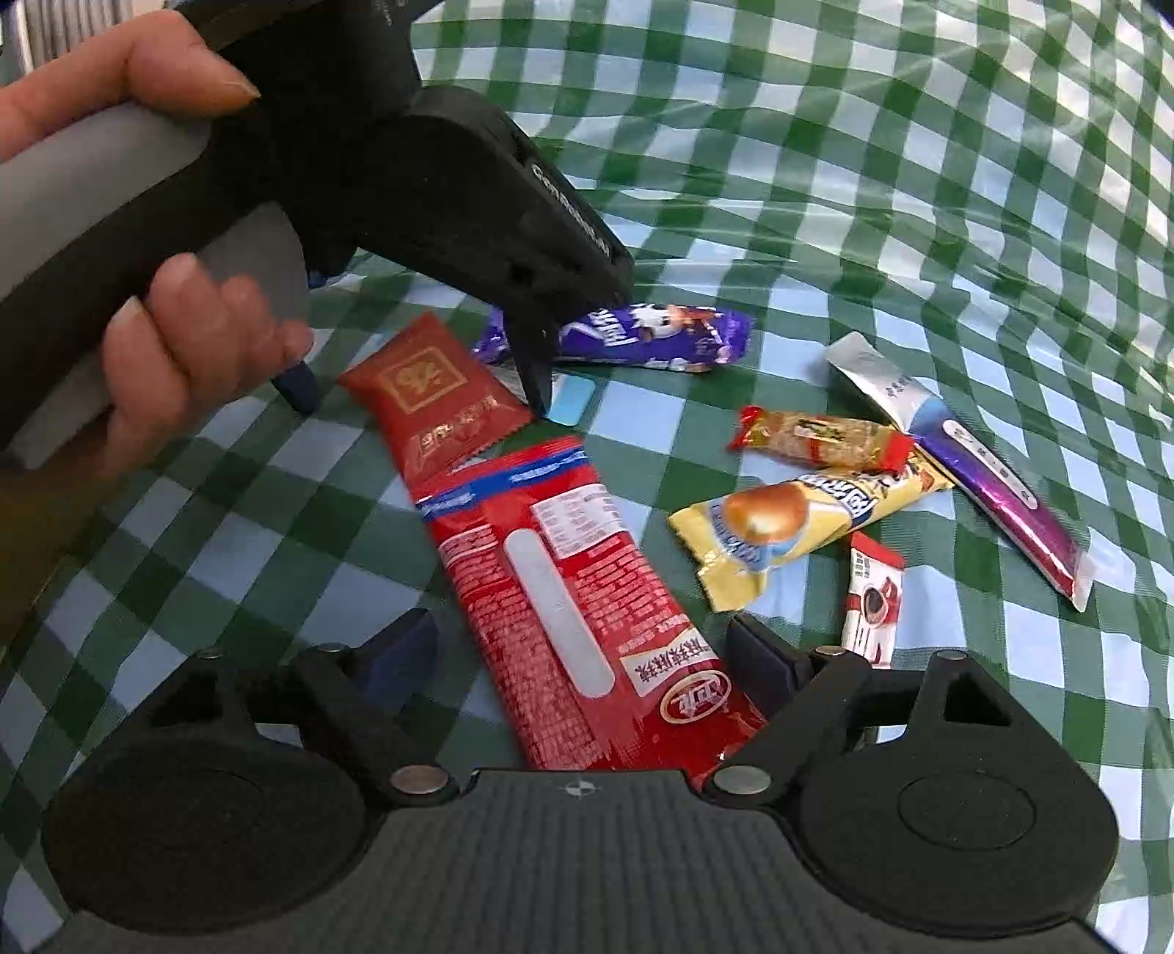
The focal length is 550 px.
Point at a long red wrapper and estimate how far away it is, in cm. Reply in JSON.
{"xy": [572, 617], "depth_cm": 15.4}
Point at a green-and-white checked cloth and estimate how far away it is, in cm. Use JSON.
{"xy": [916, 221], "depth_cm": 29.8}
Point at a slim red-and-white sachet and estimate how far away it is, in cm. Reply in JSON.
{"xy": [869, 602], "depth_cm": 15.6}
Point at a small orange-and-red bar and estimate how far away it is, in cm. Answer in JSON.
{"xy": [821, 437], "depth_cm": 19.4}
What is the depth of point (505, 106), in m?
0.35
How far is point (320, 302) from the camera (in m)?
0.27
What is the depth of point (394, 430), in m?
0.20
